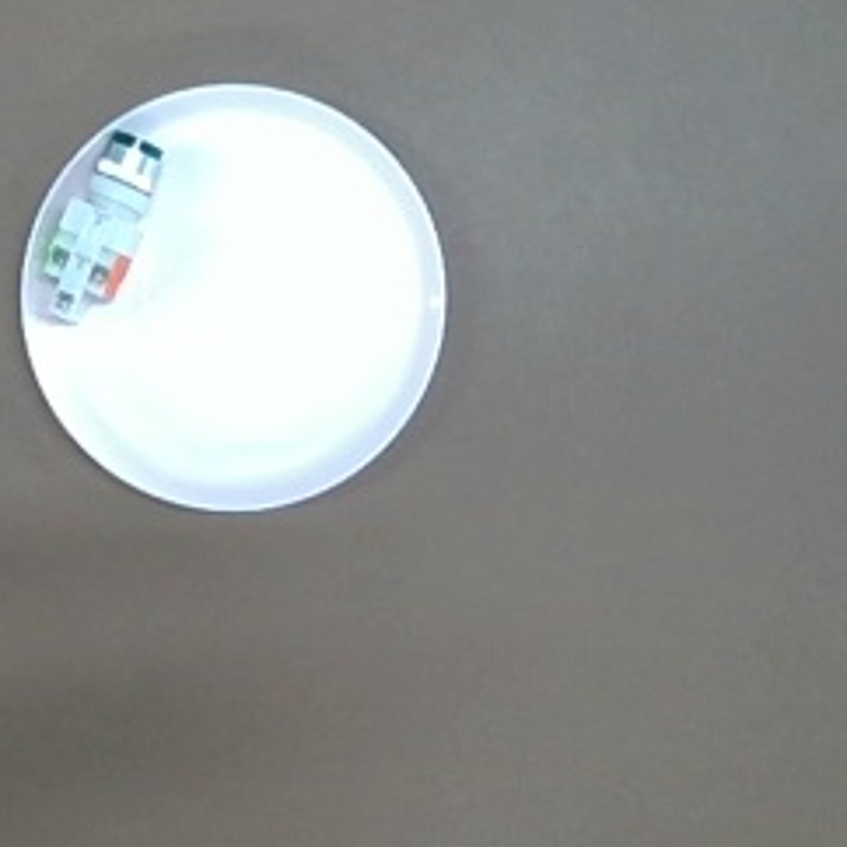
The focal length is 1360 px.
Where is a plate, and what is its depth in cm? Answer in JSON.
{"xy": [257, 355], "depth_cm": 60.3}
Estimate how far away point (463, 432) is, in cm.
60.6
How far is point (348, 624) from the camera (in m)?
0.615
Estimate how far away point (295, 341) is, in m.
0.601
